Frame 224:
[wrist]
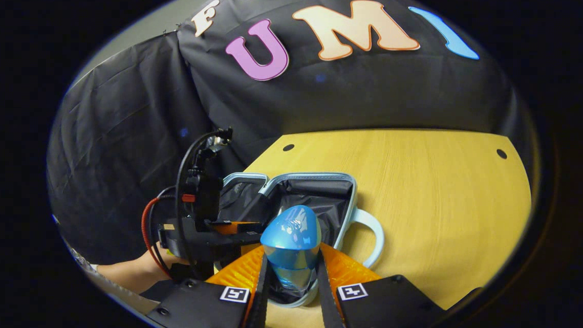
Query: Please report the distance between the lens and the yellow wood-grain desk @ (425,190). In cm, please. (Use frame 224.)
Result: 29.6
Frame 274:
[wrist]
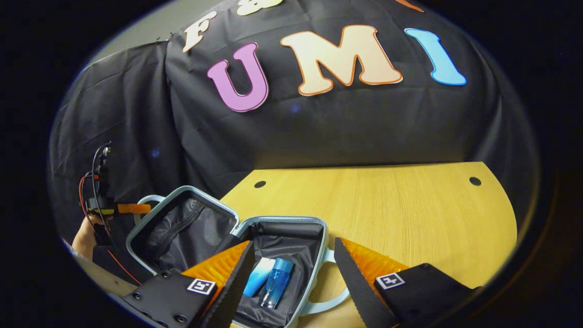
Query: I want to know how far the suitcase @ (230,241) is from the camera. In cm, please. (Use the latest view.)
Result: 32.1
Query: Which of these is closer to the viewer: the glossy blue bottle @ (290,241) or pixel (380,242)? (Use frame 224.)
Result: glossy blue bottle @ (290,241)
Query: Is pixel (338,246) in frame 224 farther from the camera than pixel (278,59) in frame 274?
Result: No.
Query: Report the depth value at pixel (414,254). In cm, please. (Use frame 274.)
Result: 23.0
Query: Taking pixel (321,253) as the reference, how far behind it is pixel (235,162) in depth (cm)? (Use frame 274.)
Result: 56.7
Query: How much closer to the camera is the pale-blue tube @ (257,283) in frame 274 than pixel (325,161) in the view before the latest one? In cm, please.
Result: 30.0
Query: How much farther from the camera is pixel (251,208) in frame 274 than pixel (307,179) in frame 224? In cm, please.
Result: 16.3
